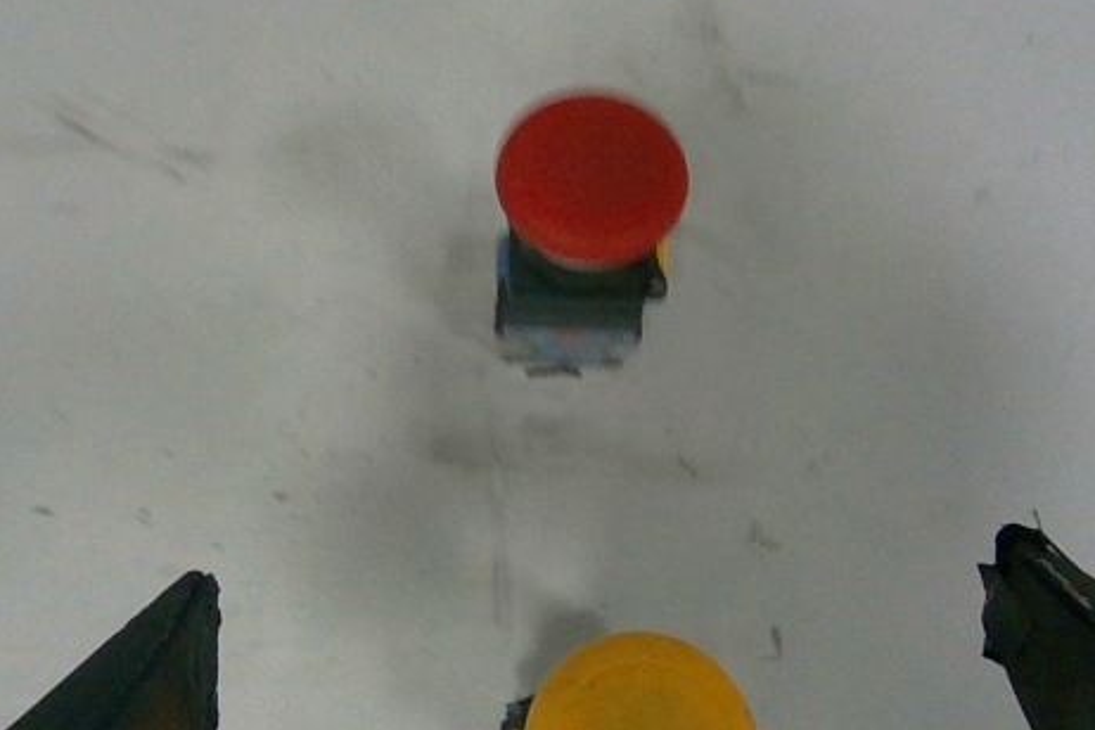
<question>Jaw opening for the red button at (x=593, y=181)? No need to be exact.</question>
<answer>37 mm.</answer>
